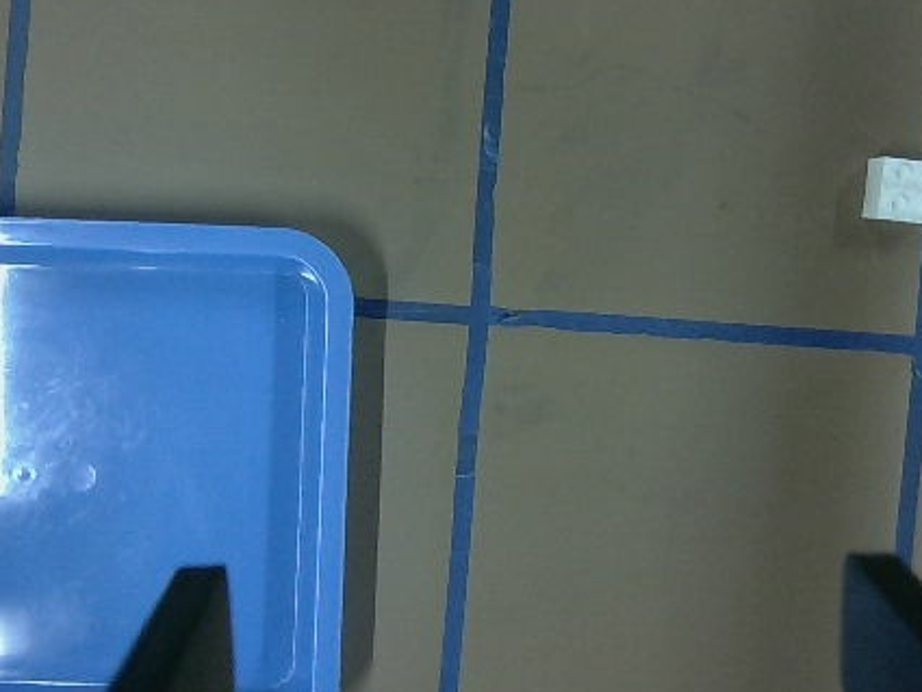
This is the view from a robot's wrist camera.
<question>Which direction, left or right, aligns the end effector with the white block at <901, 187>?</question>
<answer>Right, judging by the image.</answer>
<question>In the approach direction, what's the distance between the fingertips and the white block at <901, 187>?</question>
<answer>370 millimetres.</answer>
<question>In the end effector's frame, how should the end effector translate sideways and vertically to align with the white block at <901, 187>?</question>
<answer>You'd move 218 millimetres to the right and 34 millimetres up.</answer>
